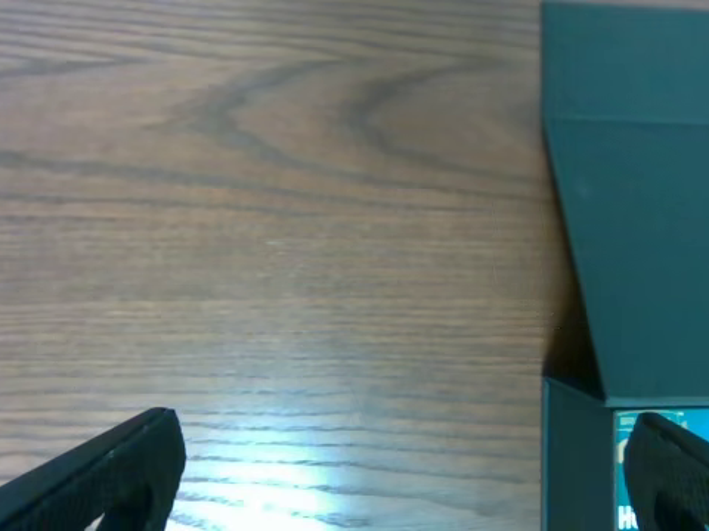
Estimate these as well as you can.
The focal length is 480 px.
The estimated distance from the surface at (356, 297) to the surface at (542, 488) is 0.167m.
The z-distance from the camera to the surface at (483, 204) is 0.297m.
The camera is separated from the surface at (37, 270) by 0.302m.
